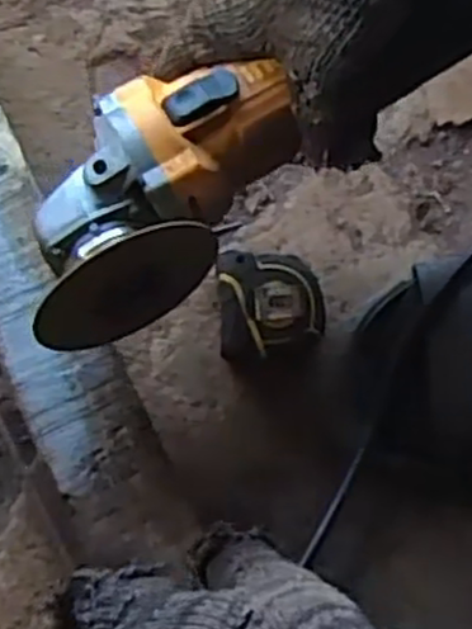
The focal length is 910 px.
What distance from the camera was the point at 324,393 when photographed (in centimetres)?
50.0

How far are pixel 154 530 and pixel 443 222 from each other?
259 millimetres

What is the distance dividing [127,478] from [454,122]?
306 millimetres

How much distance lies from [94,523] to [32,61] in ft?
0.958

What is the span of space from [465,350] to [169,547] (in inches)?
7.21

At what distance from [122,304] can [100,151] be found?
0.072m

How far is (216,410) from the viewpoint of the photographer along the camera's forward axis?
505mm

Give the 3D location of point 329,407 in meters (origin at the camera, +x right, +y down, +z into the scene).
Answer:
(0.049, 0.049, 0.499)

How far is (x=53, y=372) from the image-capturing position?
454 millimetres

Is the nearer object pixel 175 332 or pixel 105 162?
pixel 105 162

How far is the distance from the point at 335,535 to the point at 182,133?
224mm

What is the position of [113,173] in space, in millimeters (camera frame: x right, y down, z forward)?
(-54, -63, 398)

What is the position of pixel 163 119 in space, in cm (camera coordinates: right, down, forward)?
(-3.3, -8.7, 40.2)

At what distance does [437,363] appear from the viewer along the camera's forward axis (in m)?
0.492

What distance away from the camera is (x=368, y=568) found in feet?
1.596

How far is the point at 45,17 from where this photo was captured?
1.879ft

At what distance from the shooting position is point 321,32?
37.5 cm

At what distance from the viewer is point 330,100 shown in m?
0.389

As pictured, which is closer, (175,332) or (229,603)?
(229,603)

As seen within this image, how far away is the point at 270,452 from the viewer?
19.60 inches
